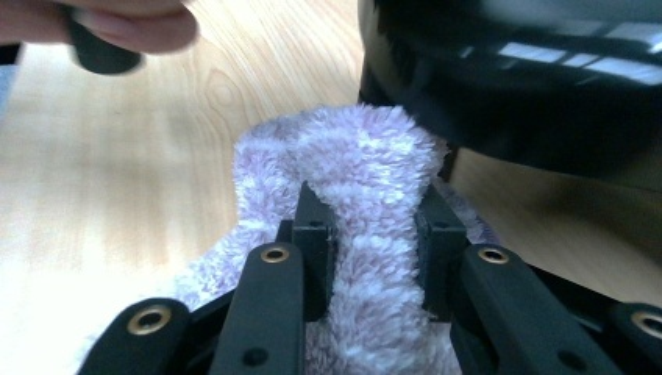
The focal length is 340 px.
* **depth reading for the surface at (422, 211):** 8.3 cm
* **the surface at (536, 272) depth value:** 7.6 cm
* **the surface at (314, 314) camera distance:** 8.0 cm
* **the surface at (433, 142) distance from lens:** 8.8 cm
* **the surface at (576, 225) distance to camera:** 17.3 cm
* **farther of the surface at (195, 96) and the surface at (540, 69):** The surface at (195, 96)
